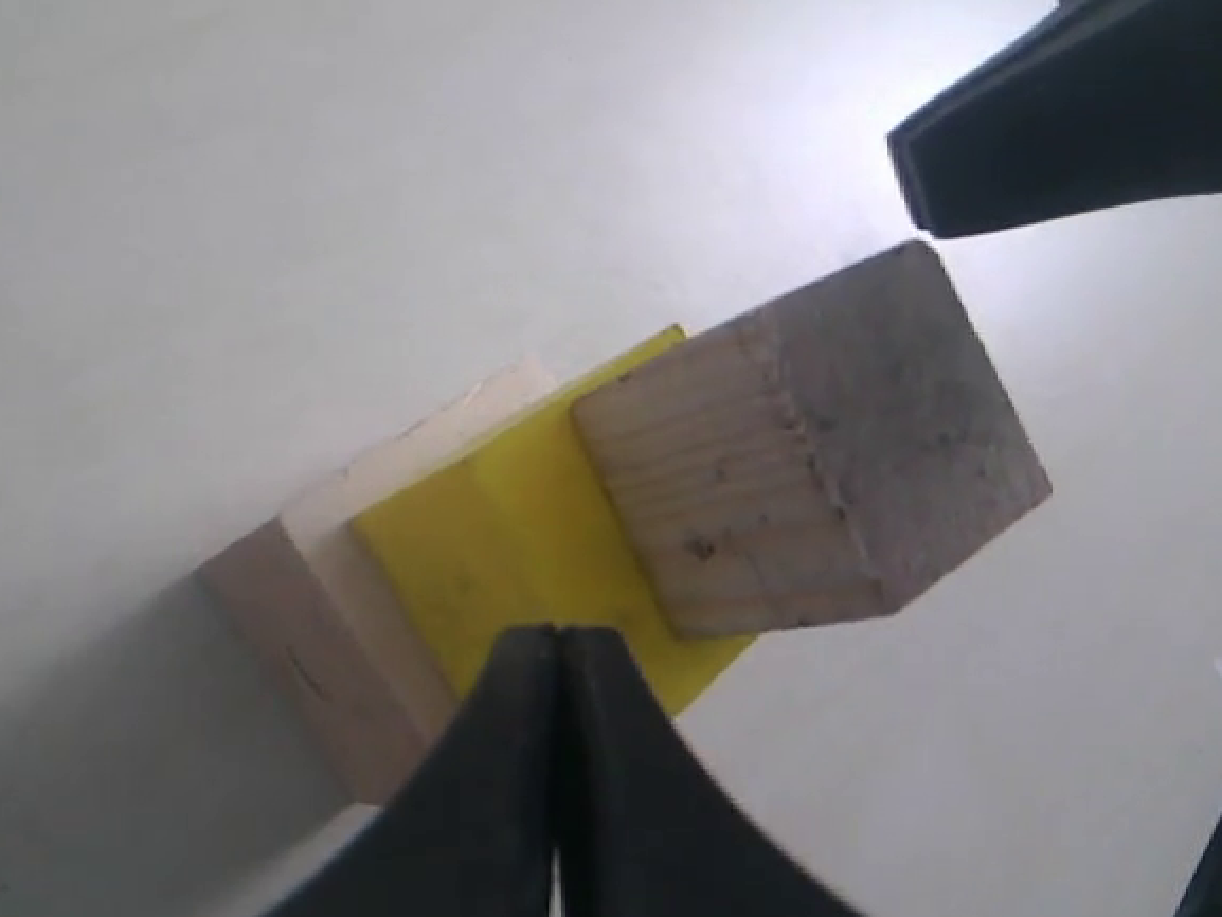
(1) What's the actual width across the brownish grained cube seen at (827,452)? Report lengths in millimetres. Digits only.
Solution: 47
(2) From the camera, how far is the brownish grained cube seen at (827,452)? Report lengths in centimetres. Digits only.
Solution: 15.0
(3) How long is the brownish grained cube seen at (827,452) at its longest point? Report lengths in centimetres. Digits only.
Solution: 6.6
